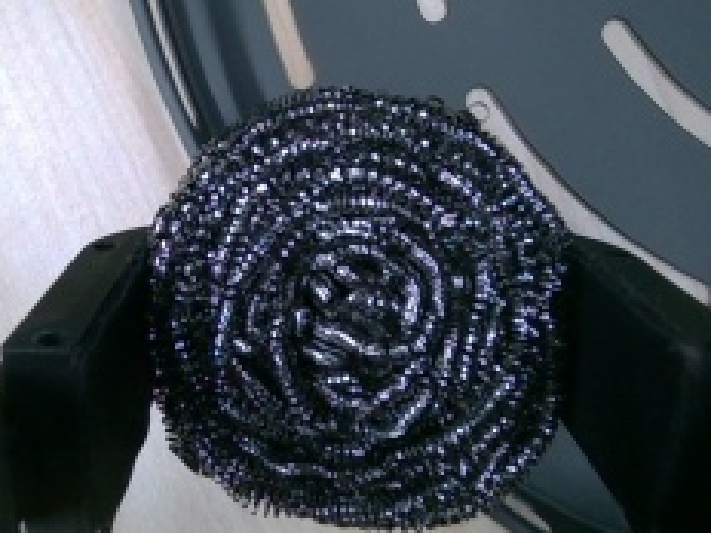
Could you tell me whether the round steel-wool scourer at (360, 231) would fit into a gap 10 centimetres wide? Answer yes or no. yes
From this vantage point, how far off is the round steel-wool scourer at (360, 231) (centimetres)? 7.0 centimetres
